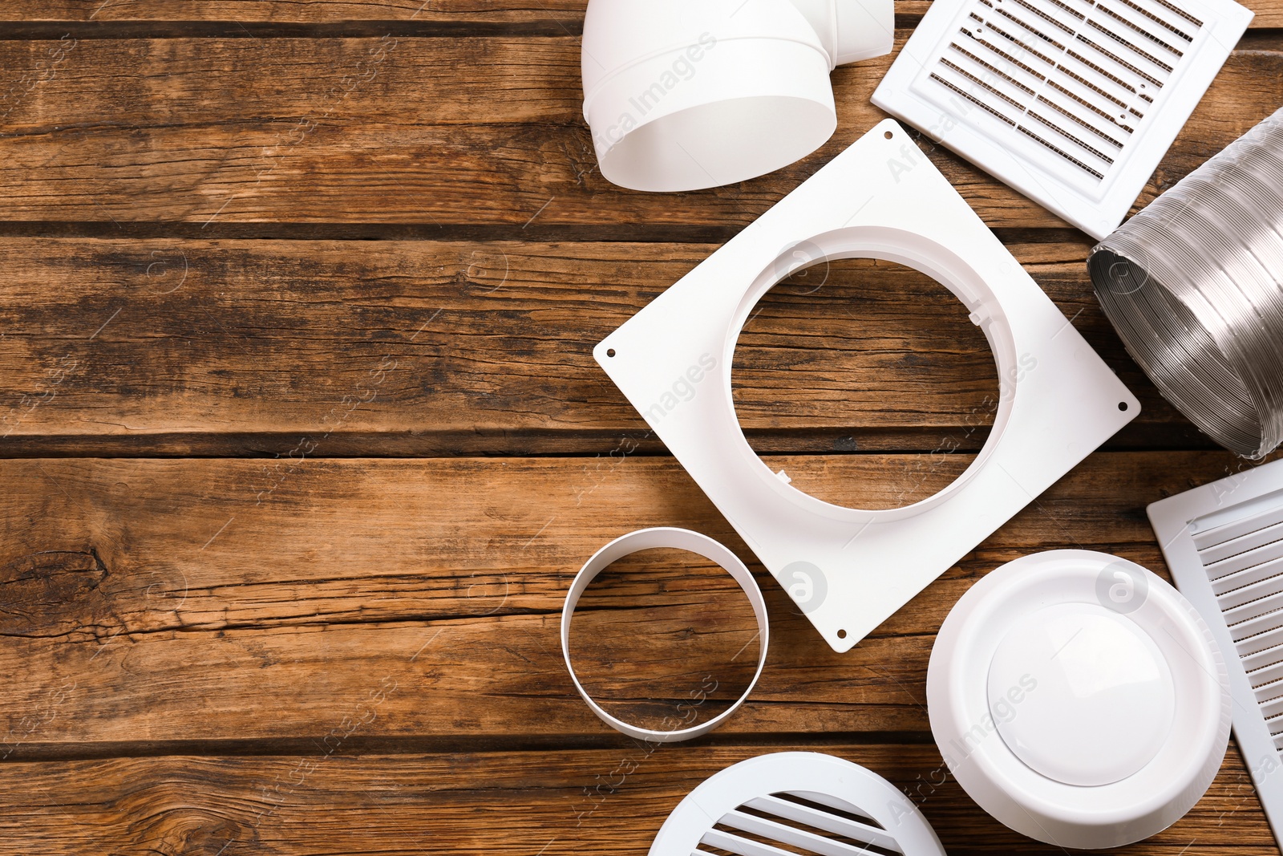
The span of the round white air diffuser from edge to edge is 13.1 centimetres.
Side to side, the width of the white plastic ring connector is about 10.0 centimetres.
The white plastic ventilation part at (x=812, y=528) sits 53.0 centimetres from the camera.
